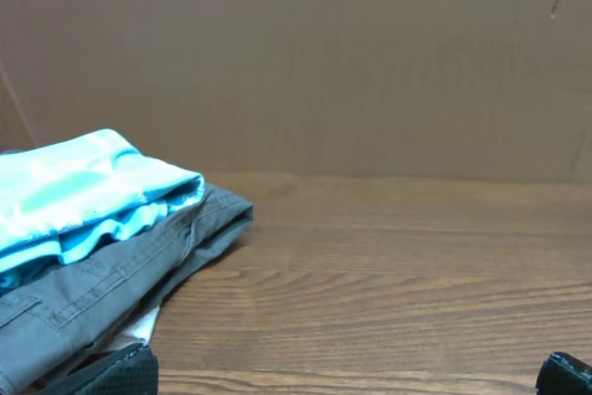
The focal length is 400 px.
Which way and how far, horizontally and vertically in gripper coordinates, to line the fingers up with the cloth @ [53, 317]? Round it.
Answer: 7 inches to the left / 4 inches down
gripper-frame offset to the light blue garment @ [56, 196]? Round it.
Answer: 9 inches to the left / 2 inches down / 9 inches forward
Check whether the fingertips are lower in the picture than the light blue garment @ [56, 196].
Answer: yes
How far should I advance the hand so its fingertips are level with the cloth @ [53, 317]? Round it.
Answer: about 5 inches
